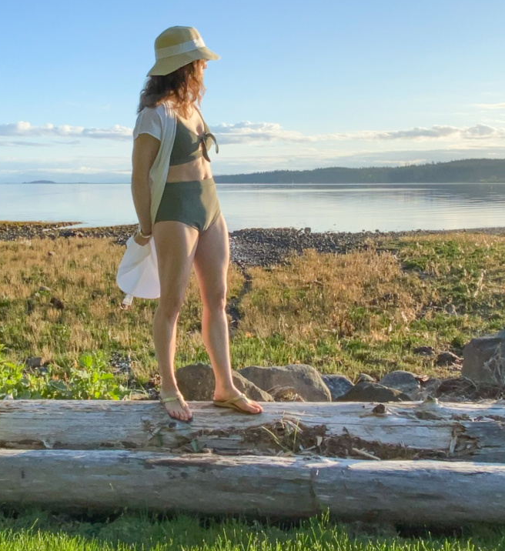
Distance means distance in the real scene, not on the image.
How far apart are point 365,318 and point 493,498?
9.34m

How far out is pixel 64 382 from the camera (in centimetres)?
581

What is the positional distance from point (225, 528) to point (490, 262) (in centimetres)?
1813

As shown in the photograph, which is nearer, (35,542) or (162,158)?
(35,542)

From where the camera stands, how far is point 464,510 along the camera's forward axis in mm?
3606

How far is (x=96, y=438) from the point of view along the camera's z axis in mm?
4582

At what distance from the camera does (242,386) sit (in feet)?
18.6

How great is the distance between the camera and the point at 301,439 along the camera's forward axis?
14.4ft

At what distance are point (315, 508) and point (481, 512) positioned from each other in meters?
0.95

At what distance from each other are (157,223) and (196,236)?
0.29 meters

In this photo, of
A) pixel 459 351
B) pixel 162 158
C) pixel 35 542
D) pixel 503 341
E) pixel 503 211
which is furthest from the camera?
pixel 503 211

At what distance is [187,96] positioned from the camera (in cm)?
433

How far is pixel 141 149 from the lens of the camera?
426 centimetres

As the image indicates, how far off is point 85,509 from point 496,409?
298 centimetres

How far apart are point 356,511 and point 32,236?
4122 cm

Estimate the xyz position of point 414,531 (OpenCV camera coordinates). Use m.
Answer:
(0.96, 1.52, 3.77)

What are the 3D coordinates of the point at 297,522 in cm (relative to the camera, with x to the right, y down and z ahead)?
(27, 150, 385)

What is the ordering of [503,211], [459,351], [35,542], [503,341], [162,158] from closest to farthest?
[35,542]
[162,158]
[503,341]
[459,351]
[503,211]

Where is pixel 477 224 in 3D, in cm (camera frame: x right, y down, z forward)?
(1780, -405, 4954)

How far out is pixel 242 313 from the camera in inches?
577

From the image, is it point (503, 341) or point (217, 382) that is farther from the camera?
point (503, 341)

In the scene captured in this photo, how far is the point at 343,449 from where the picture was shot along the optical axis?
4326 millimetres

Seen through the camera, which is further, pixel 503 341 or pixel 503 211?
pixel 503 211
